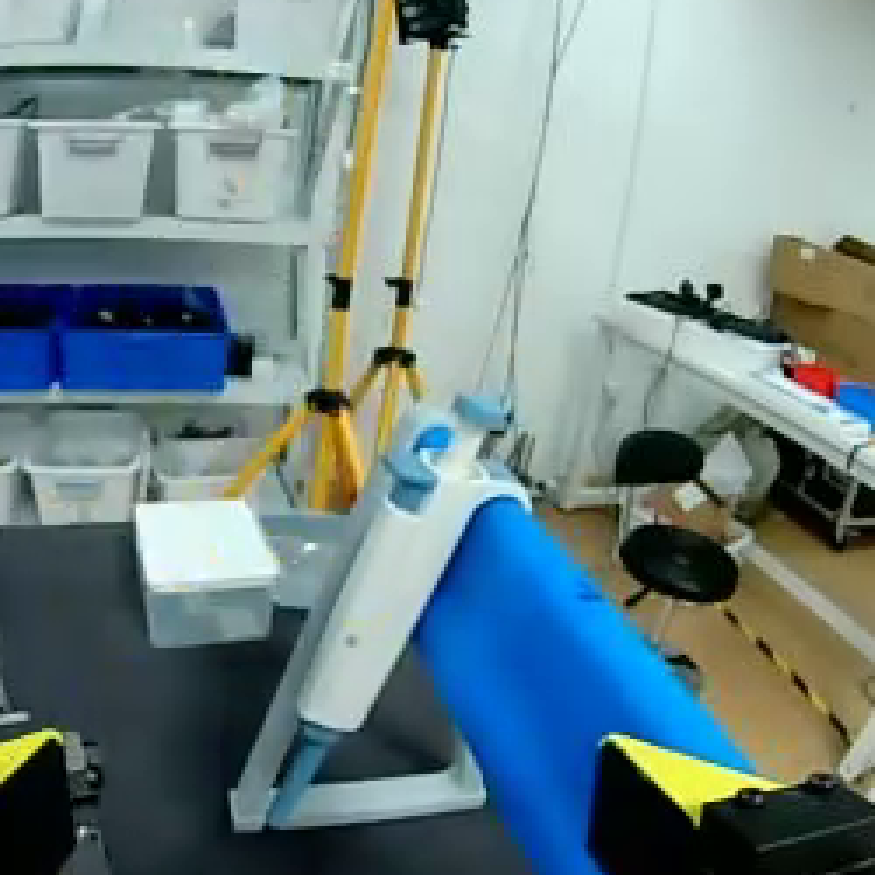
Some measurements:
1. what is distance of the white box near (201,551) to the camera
about 590 mm
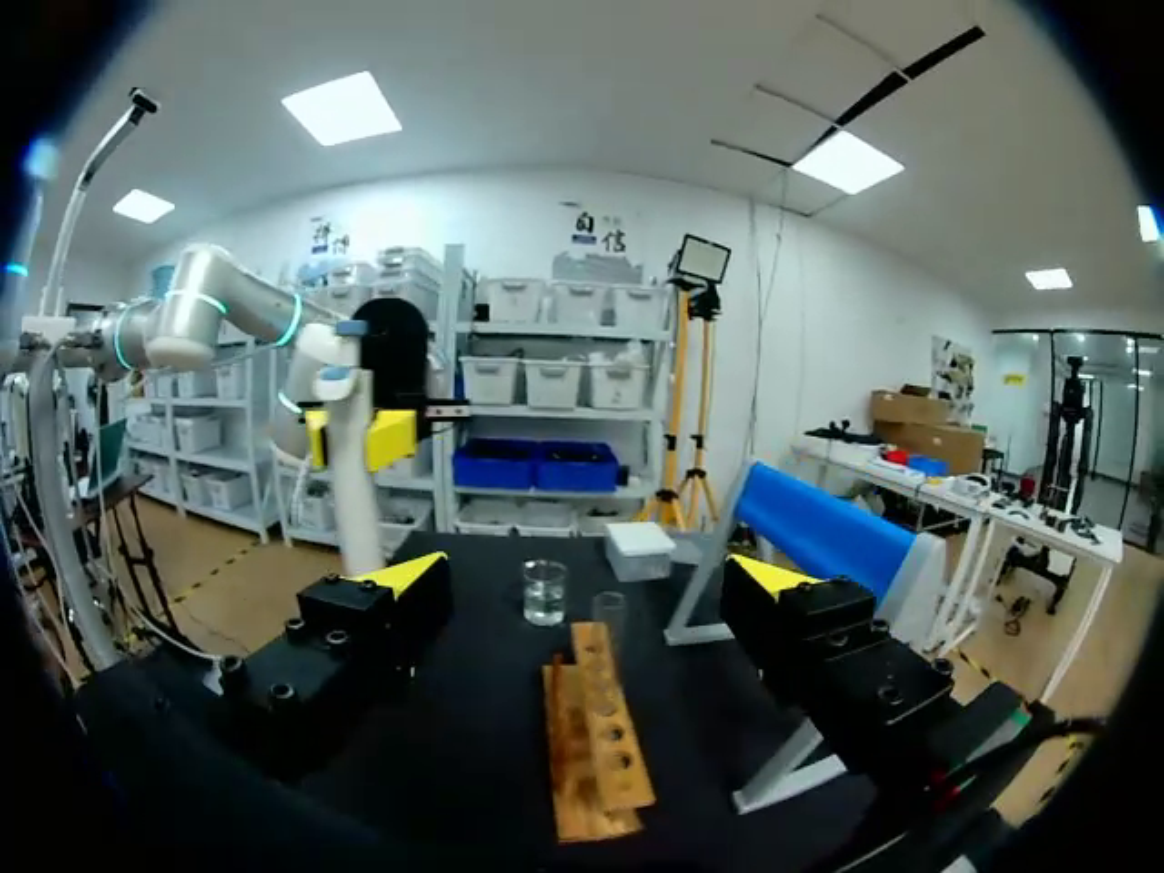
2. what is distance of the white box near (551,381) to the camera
about 1838 mm
